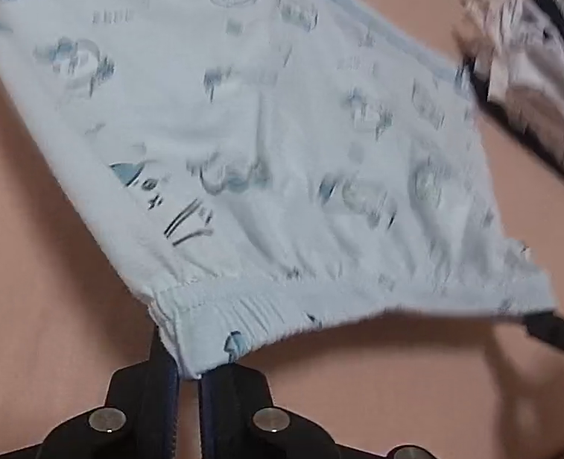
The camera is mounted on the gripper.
Input: How much distance separates the camera from the spot at (x=30, y=226)? Answer in a sentence.
Output: The distance between the lens and the spot at (x=30, y=226) is 173 mm.
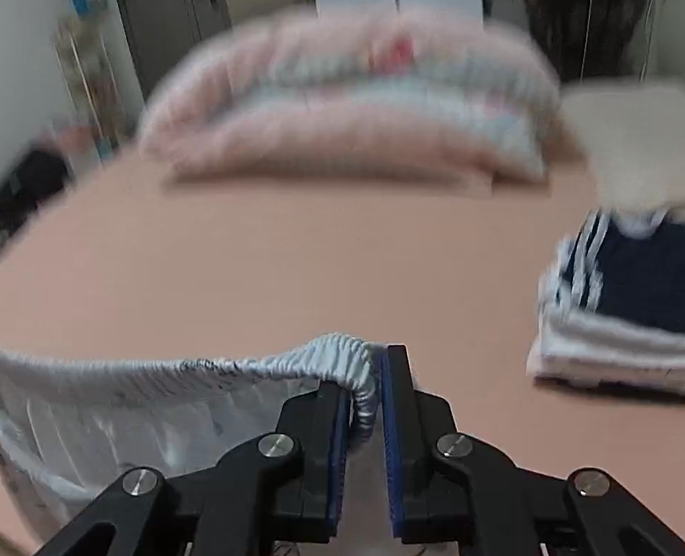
Input: How much distance separates the camera from the spot at (x=96, y=103)? Answer in a sentence.
Output: The distance between the lens and the spot at (x=96, y=103) is 2470 mm.
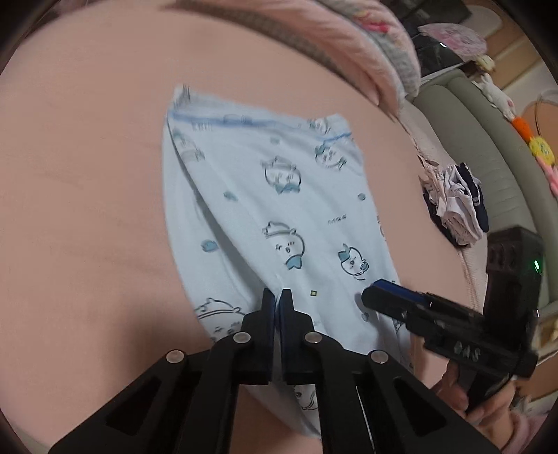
Input: How much distance separates the camera from the spot at (x=323, y=175)? Answer in a sentence.
Output: The distance between the lens and the spot at (x=323, y=175) is 222 mm.
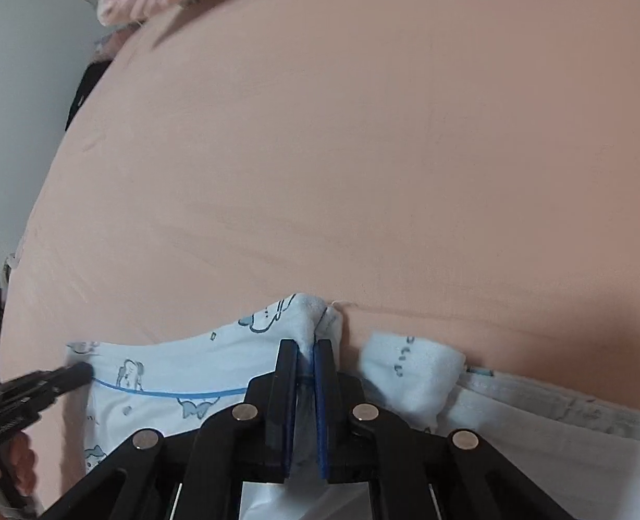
Input: How much distance separates the camera from the spot at (x=310, y=228)? Answer in a sentence.
Output: The distance between the lens and the spot at (x=310, y=228) is 147 mm.
